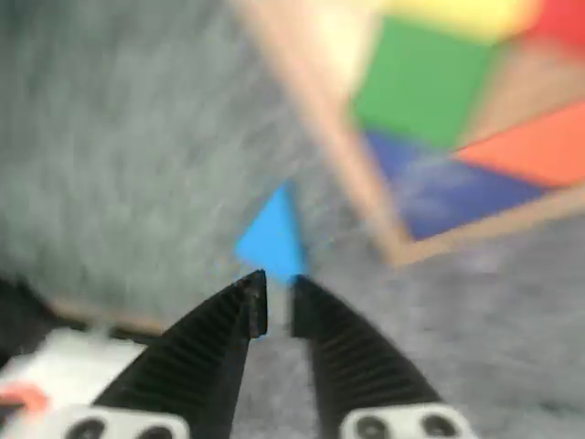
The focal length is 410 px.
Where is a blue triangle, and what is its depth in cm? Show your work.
Location: (441, 192)
Opposite edges: (430, 236), (456, 160)
Apparent size = √((456 - 430)² + (236 - 160)²) = 80 px
Real size ≈ 2.8 cm
Depth = focal length · real size / apparent size = 410 · 2.8 / 80 = 14.3 cm
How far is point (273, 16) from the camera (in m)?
0.112
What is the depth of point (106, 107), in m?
0.140
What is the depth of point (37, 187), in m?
0.157
